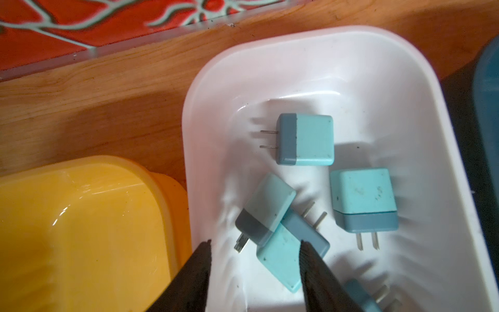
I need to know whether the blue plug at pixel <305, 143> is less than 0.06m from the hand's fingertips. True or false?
False.
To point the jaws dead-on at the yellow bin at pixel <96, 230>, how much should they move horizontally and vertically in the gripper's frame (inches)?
Left 5.9in, then down 2.0in.
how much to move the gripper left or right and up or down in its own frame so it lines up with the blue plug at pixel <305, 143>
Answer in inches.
Right 1.7in, then up 1.1in.
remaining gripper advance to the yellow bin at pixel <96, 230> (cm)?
5.5cm.
